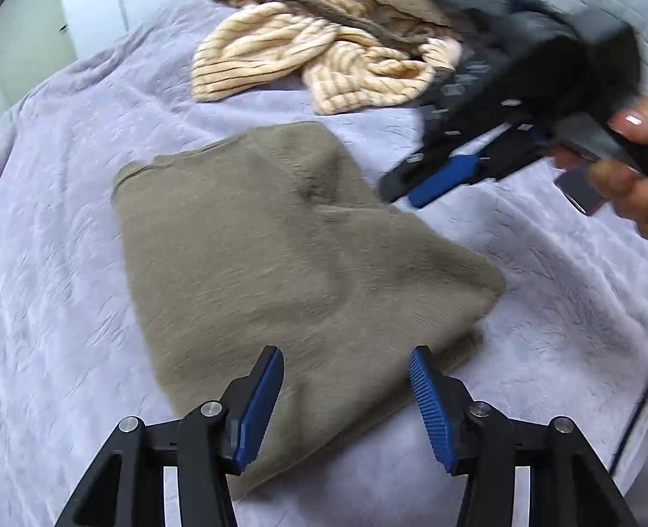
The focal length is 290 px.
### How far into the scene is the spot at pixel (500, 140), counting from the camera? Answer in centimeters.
Somewhere near 13.0 centimeters.

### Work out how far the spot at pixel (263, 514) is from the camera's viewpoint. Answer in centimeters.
About 13.2 centimeters from the camera.

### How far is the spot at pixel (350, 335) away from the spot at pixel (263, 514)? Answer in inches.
About 5.2 inches, straight-line.

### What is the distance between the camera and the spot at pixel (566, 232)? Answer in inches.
Approximately 9.5 inches.

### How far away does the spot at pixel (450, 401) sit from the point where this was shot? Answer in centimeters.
Its depth is about 7.6 centimeters.

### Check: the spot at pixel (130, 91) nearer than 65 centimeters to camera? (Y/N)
Y.

